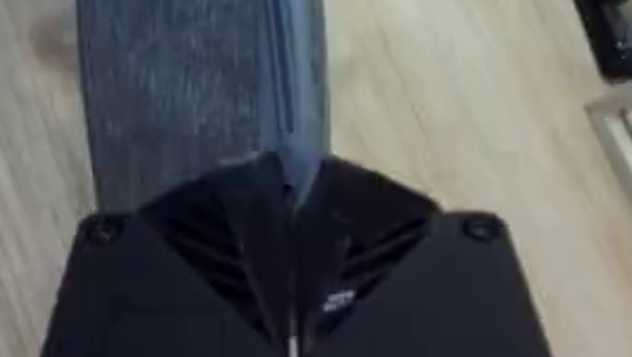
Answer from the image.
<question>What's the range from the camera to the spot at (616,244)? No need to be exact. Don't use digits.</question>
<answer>forty centimetres</answer>
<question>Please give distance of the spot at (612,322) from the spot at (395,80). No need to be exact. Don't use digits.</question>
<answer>sixteen centimetres</answer>
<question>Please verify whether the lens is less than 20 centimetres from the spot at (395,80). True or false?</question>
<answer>false</answer>
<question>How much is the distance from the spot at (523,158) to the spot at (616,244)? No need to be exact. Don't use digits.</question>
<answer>seven centimetres</answer>
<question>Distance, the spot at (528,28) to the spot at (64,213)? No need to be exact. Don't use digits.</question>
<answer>twenty-six centimetres</answer>
